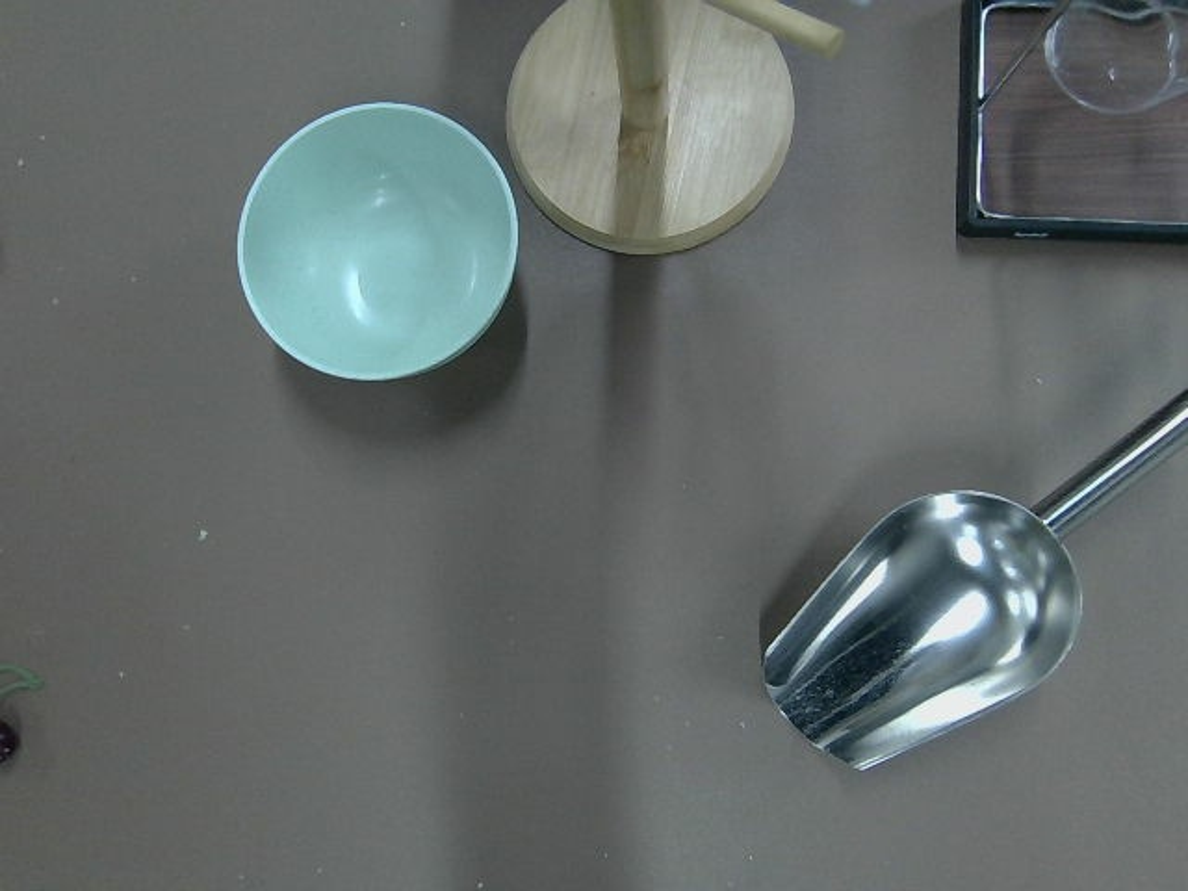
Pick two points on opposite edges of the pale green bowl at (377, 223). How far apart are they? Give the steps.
Actual size ≈ 13.3 cm
Opposite edges: (238, 242), (516, 242)
Size in pixels = 516 - 238 = 278 px
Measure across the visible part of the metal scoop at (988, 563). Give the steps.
Actual size ≈ 9.0 cm
Opposite edges: (953, 493), (1045, 677)
Size in pixels = sqrt((1045 - 953)^2 + (677 - 493)^2) = 206 px
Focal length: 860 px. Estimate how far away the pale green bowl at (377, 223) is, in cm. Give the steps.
Distance = focal length * actual size / size in pixels = 860 * 13.3 / 278 = 41.1 cm
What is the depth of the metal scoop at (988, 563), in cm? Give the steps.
Distance = focal length * actual size / size in pixels = 860 * 9.0 / 206 = 37.6 cm
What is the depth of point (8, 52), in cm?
49.1
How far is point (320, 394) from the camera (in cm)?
45.7
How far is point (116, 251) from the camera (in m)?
0.474
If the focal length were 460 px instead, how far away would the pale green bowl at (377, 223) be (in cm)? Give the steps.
Distance = focal length * actual size / size in pixels = 460 * 13.3 / 278 = 22.0 cm
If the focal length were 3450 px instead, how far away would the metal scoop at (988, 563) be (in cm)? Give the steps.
Distance = focal length * actual size / size in pixels = 3450 * 9.0 / 206 = 150.7 cm
